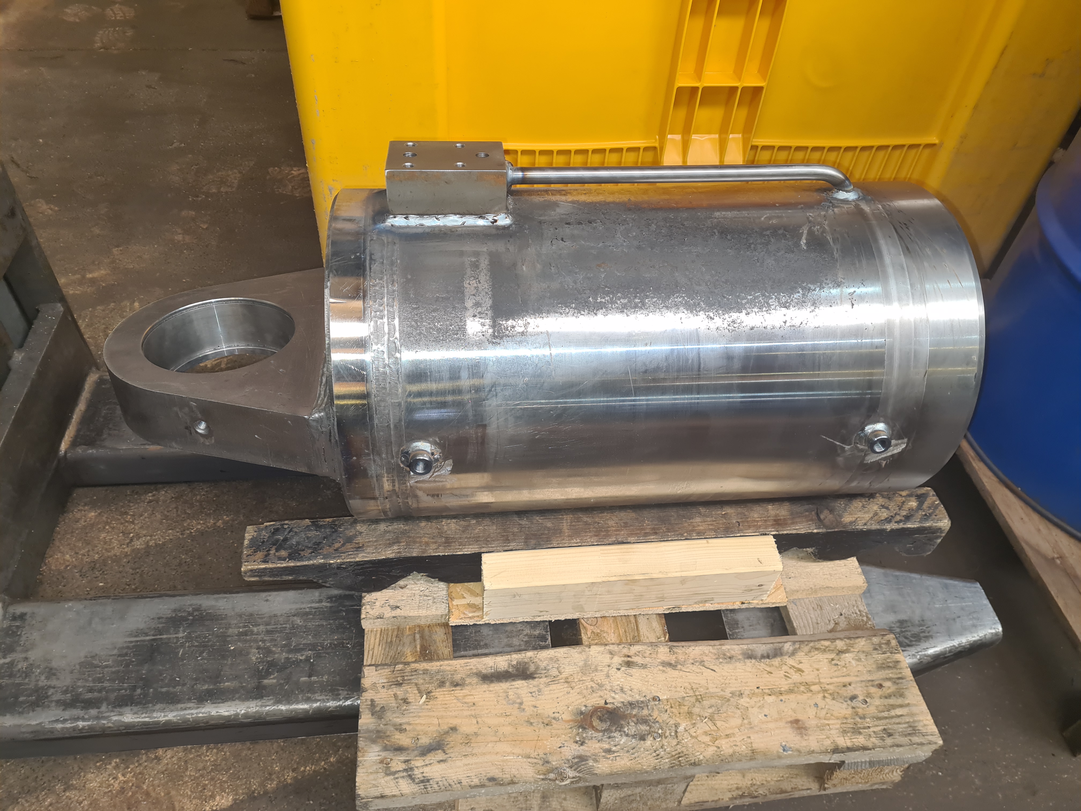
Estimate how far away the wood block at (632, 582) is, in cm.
93.4
